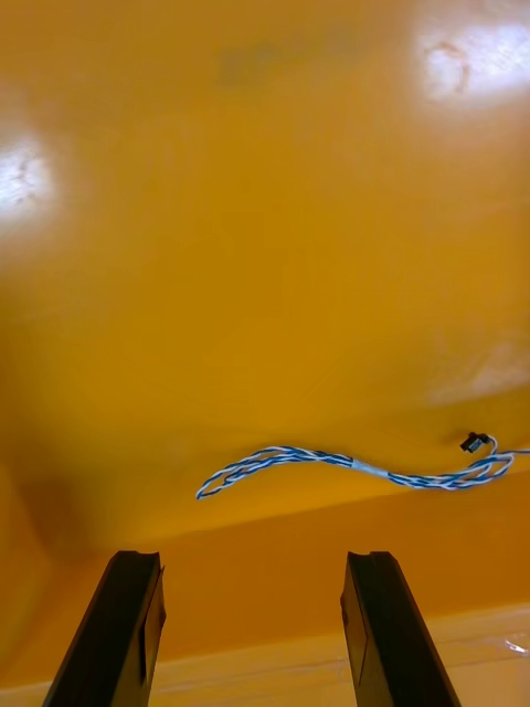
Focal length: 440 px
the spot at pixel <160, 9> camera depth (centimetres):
15
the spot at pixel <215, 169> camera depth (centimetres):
17
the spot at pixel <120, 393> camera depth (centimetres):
20
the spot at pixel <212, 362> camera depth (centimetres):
20
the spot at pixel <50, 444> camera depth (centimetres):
21
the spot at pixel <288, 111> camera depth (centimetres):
16
